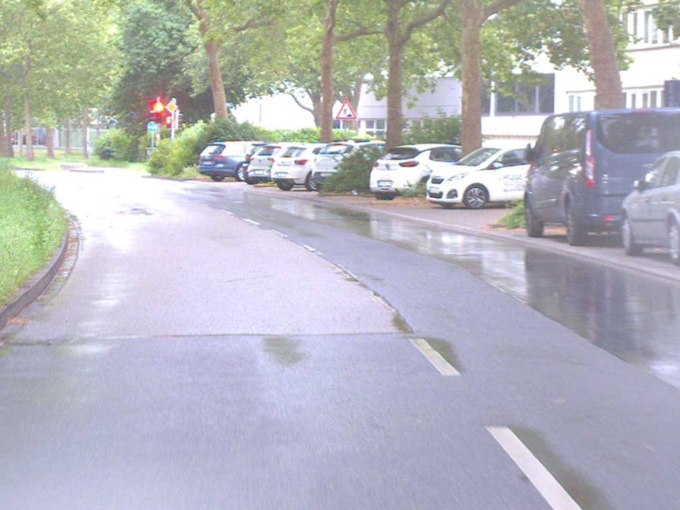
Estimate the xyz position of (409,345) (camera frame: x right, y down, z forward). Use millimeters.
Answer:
(547, 700, 18221)

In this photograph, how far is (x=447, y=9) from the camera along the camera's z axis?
68641 millimetres

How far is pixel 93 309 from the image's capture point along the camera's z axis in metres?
22.5

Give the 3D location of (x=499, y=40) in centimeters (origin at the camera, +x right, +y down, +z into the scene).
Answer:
(478, -638, 6924)

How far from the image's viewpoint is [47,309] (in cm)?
2247

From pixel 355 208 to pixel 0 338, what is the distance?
44.6 metres

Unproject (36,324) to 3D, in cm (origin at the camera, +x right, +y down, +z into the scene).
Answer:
(-269, 61, 2066)

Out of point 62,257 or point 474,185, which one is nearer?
point 62,257

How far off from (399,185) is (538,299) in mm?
33788

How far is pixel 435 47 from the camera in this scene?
7954 centimetres

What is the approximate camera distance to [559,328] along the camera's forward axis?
19587 millimetres

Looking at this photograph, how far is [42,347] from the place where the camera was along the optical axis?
1873 cm

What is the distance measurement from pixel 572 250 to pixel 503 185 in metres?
19.3

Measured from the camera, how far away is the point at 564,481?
1071 cm

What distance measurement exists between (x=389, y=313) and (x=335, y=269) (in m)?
7.24

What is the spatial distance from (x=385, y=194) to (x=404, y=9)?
1005cm

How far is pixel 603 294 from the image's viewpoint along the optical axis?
110ft

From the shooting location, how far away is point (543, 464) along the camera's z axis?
11.3 m

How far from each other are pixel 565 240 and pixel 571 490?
25567mm
